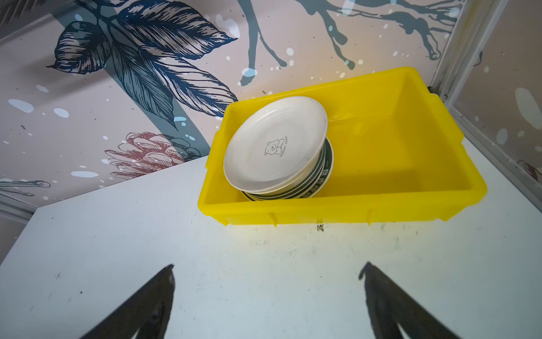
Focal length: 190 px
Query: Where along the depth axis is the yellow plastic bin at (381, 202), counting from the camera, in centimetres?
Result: The depth is 22.6 centimetres.
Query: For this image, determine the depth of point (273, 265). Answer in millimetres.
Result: 312 millimetres from the camera.
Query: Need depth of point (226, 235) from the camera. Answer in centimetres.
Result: The depth is 36.5 centimetres.
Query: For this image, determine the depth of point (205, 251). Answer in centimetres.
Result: Close to 35.9 centimetres.
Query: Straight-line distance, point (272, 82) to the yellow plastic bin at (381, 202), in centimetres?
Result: 30.4 centimetres
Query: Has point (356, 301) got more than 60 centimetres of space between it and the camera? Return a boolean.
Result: False
